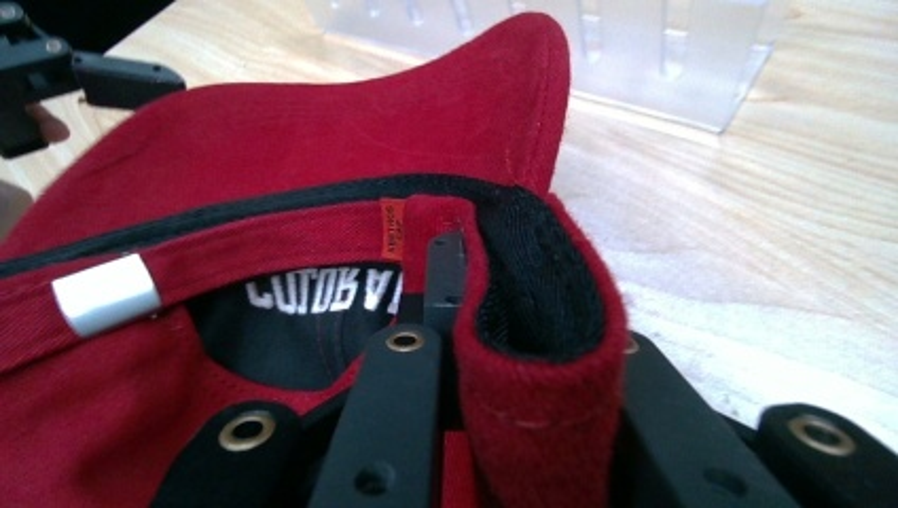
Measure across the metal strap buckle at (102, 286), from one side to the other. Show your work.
Physical size ≈ 2.1 cm
Opposite edges: (95, 265), (117, 325)
Size in the image = √((117 − 95)² + (325 − 265)²) = 64 px
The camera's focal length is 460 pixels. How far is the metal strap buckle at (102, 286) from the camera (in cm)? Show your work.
Distance = focal length × physical size ÷ size in the image = 460 × 2.1 ÷ 64 = 15.1 cm
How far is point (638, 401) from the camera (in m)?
0.065
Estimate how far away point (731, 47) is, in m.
0.185
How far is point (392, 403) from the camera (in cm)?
6.2
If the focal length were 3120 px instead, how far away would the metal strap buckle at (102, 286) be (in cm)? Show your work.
Distance = focal length × physical size ÷ size in the image = 3120 × 2.1 ÷ 64 = 102.4 cm
